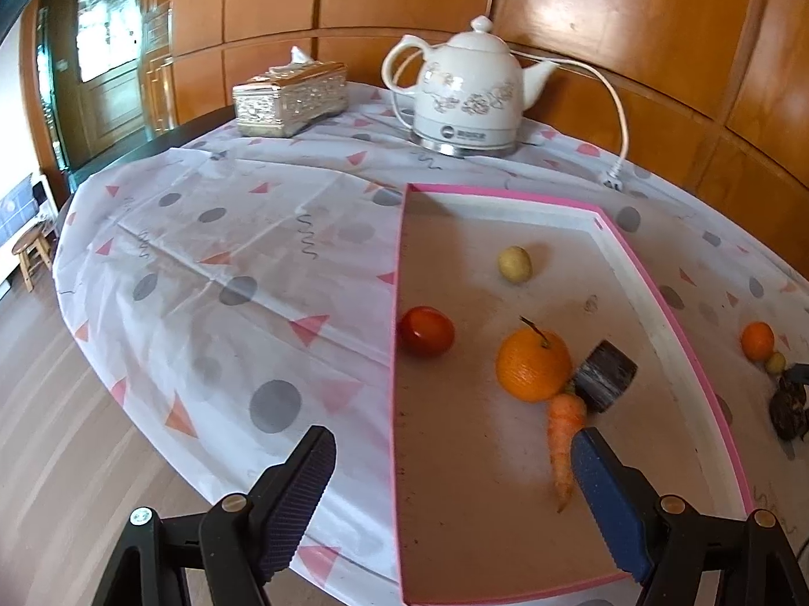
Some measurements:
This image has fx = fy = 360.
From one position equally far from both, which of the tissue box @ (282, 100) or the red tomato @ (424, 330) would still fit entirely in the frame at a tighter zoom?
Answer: the red tomato
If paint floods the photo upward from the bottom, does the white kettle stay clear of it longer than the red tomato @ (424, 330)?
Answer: yes
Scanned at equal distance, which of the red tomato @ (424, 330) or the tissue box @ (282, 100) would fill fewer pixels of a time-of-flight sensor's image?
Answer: the red tomato
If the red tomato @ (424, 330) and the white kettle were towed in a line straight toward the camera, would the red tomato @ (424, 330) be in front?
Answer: yes
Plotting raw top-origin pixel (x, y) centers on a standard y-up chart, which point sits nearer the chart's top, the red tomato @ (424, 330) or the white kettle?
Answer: the red tomato
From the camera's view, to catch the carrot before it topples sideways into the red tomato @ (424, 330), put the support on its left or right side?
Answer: left
